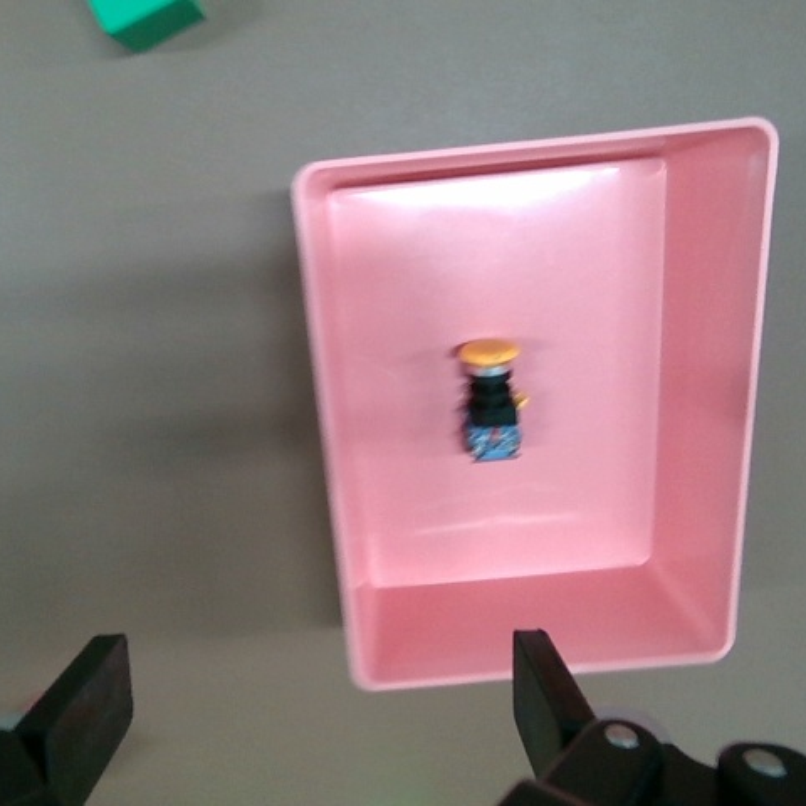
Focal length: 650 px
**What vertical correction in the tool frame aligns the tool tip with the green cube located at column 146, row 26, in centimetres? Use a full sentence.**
The up/down move of the end effector in its own frame that lines it up with the green cube located at column 146, row 26 is 25.0cm up.

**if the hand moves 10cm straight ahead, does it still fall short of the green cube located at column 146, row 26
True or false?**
True.

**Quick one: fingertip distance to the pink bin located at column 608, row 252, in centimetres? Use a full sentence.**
The distance separating the pink bin located at column 608, row 252 from the fingertips is 35.9cm.

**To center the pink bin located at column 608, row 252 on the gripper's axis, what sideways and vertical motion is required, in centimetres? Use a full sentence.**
To center the pink bin located at column 608, row 252 on the tool axis, the gripper moves 17.6cm right and 13.0cm up.

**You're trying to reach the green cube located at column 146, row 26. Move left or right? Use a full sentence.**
To bring the tool in line with the green cube located at column 146, row 26, nudge it left.

